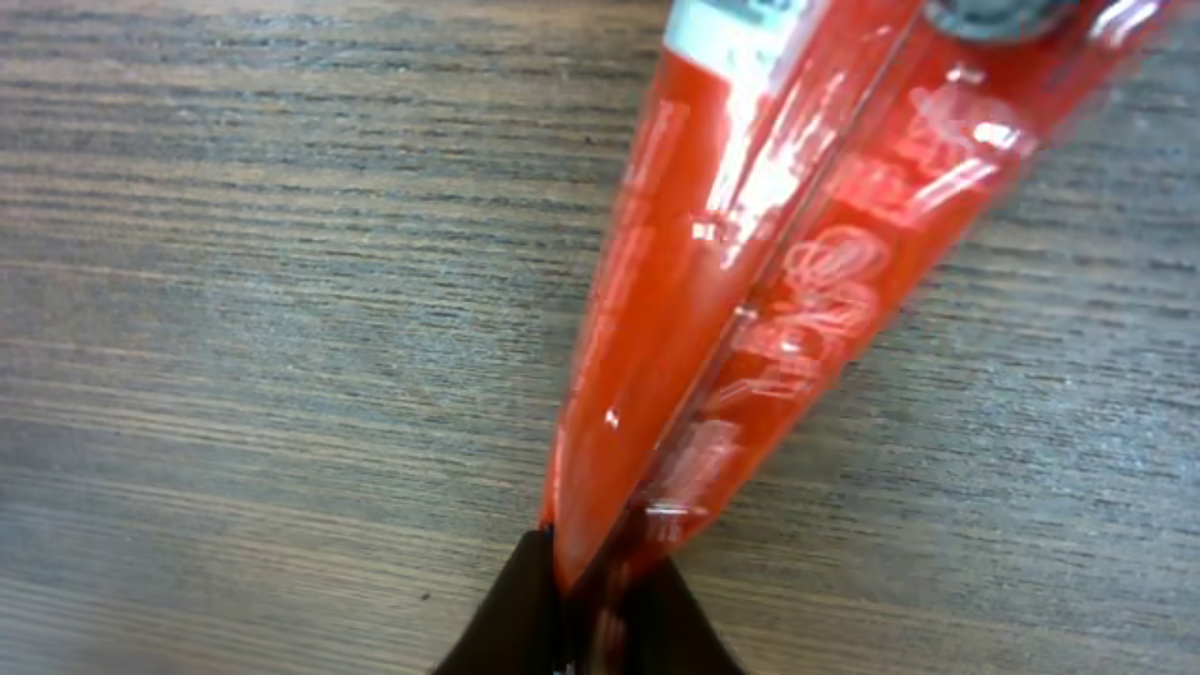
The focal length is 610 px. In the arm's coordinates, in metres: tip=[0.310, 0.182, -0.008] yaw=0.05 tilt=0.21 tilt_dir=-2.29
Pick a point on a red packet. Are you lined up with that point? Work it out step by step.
Red packet: pixel (750, 282)
Where the gripper would land: (597, 533)
Gap right in the picture ~ 0.018 m
Gap up in the picture ~ 0.051 m
Picture right, in the arm's axes = (cos(yaw), sin(yaw)) = (cos(0.05), sin(0.05)) = (0.999, 0.050)
Picture up, in the arm's axes = (-sin(yaw), cos(yaw)) = (-0.050, 0.999)
Move = gap right * picture right + gap up * picture up = 0.018 * (0.999, 0.050) + 0.051 * (-0.050, 0.999) = (0.015, 0.052) m
Target = tip + move = (0.310, 0.182) + (0.015, 0.052) = (0.325, 0.234) m
Distance to move = sqrt(0.015**2 + 0.052**2) = 0.054 m
Lined up (within 0.02 m)? 0.054 >= 0.02, so no
